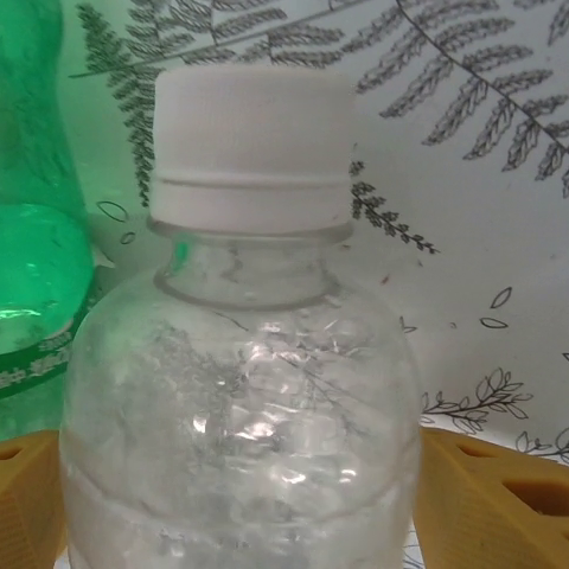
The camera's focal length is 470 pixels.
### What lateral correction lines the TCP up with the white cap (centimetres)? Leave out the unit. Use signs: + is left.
-0.2

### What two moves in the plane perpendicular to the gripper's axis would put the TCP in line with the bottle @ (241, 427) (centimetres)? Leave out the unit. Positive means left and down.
0.0, -1.7

